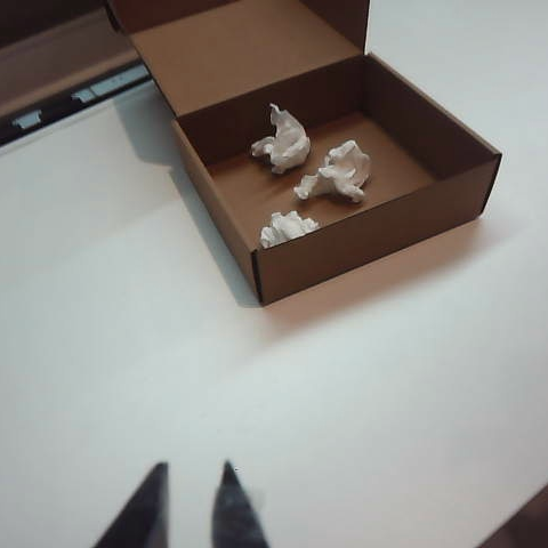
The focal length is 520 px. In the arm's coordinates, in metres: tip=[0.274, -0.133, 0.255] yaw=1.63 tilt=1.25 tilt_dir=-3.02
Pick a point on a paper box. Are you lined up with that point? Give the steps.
Paper box: at (372, 244)
Where the gripper would land if it went straight down: below the image
Error right in the image ≈ 0.074 m
Error up in the image ≈ 0.253 m
Image right, in the arm's axes = (cos(yaw), sin(yaw)) = (cos(1.63), sin(1.63)) = (-0.059, 0.998)
Image up, in the arm's axes = (-sin(yaw), cos(yaw)) = (-0.998, -0.059)
Move = error right × image right + error up × image up = 0.074 × (-0.059, 0.998) + 0.253 × (-0.998, -0.059) = (-0.257, 0.059) m
Target = tip + move = (0.274, -0.133) + (-0.257, 0.059) = (0.017, -0.074) m
Length of the move = √((-0.257)² + 0.059²) = 0.264 m
Lined up (within 0.02 m)? 0.264 ≥ 0.02, so no
